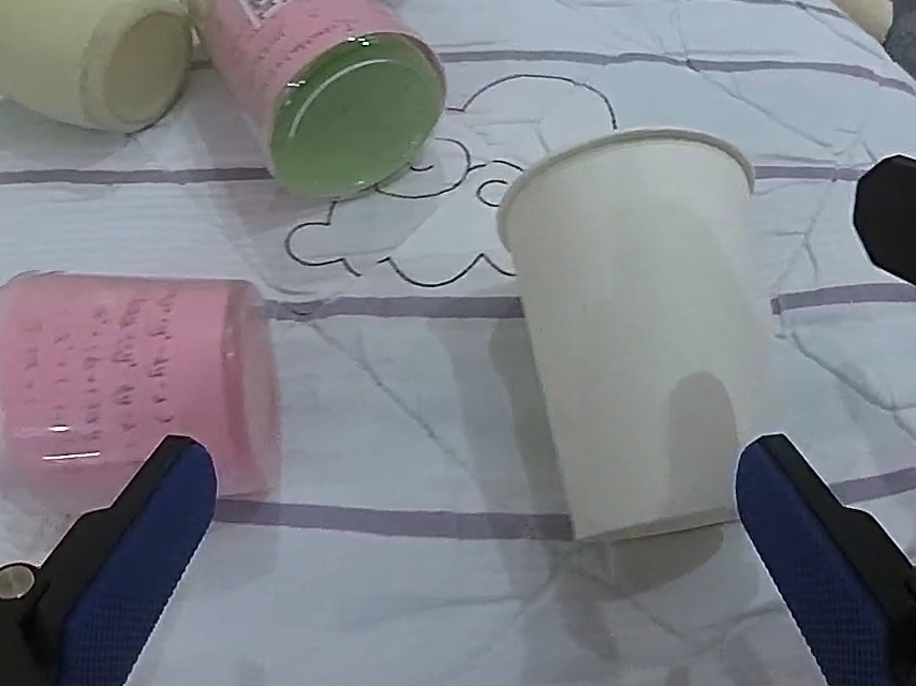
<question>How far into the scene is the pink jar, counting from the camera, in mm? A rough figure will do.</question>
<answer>roughly 132 mm</answer>
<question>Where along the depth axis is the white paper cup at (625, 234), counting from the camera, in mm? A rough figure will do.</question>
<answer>roughly 146 mm</answer>
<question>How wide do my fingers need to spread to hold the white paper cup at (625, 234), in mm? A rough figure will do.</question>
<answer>roughly 57 mm</answer>
